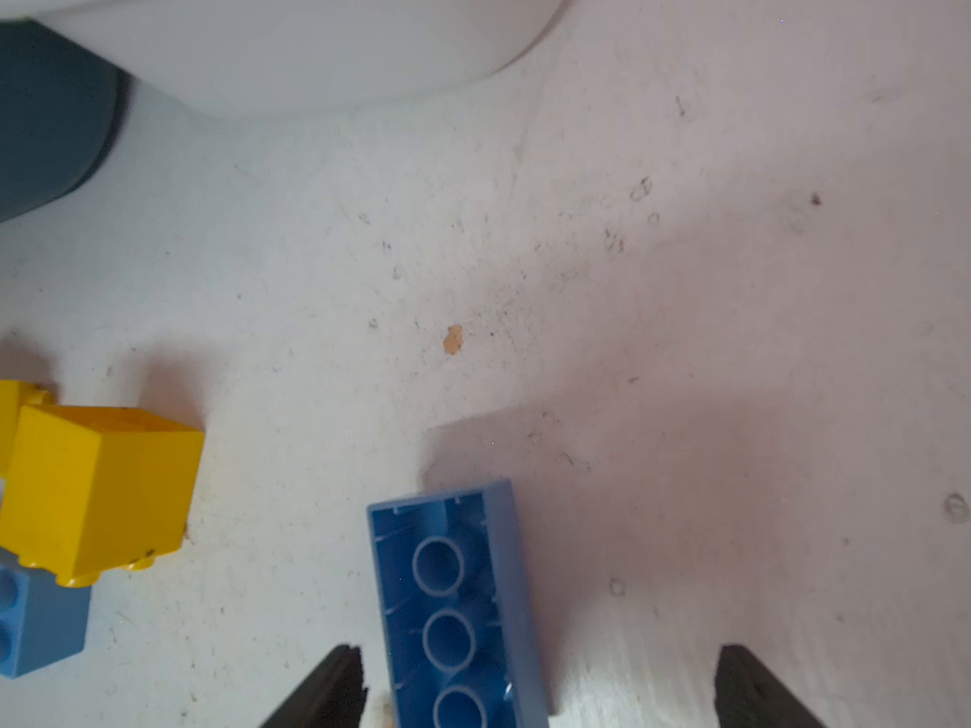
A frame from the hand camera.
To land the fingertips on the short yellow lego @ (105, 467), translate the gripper 11.5 cm left, 1.3 cm up and 4.9 cm forward.
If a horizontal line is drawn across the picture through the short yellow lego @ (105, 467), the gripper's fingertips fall below it.
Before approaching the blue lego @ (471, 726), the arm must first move 1.3 cm left and 2.7 cm down.
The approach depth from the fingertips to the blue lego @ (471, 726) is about 0.6 cm.
